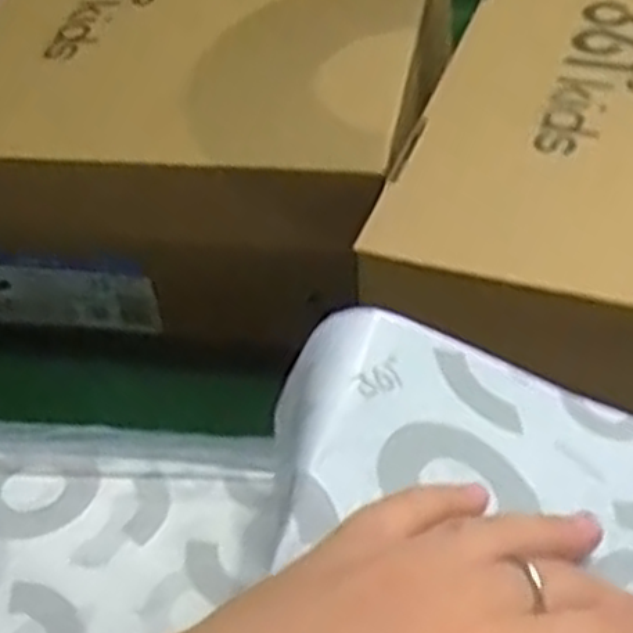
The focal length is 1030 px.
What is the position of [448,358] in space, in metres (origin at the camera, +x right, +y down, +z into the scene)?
(0.042, 0.013, 0.324)

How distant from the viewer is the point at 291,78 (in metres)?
0.484

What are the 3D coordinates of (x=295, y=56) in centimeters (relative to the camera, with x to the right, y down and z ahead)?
(-1.0, -12.5, 49.8)

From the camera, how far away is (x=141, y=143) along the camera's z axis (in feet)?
1.518

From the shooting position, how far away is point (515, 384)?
32.9 centimetres

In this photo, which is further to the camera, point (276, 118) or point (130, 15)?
point (130, 15)

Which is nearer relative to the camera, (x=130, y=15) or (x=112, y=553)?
(x=112, y=553)

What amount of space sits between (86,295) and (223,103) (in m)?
0.119

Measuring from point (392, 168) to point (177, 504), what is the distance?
0.162 m

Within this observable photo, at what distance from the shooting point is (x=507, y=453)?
11.99 inches

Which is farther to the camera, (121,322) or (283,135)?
(121,322)

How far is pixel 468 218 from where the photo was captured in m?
0.401

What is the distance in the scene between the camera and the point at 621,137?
1.412 ft

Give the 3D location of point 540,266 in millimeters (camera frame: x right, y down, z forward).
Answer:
(83, -18, 382)

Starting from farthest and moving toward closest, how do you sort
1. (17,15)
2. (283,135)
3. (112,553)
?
(17,15) → (283,135) → (112,553)

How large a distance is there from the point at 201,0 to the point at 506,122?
0.613 ft

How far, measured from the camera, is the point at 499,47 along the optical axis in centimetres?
47.8

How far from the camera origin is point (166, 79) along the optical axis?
1.610ft

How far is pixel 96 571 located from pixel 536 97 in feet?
0.885

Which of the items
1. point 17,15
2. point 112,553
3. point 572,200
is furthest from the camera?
point 17,15

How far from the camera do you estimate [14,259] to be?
20.43 inches

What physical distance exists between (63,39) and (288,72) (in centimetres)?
11.5
